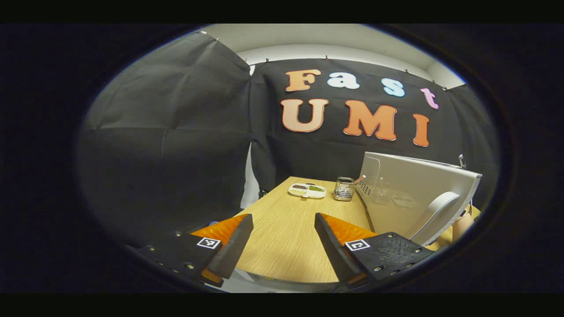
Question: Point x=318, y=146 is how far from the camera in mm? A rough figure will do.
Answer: 890 millimeters.

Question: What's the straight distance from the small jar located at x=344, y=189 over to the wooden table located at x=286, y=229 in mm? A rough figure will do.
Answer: 336 millimeters.

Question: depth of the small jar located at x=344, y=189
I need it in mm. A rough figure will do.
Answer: 545 millimeters.

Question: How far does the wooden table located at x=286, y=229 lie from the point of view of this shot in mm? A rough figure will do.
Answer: 337 millimeters.

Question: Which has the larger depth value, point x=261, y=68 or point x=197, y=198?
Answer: Point x=261, y=68.

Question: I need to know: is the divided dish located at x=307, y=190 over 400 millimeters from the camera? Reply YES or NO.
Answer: YES.

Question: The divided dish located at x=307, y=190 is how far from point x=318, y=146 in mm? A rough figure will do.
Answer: 393 millimeters.

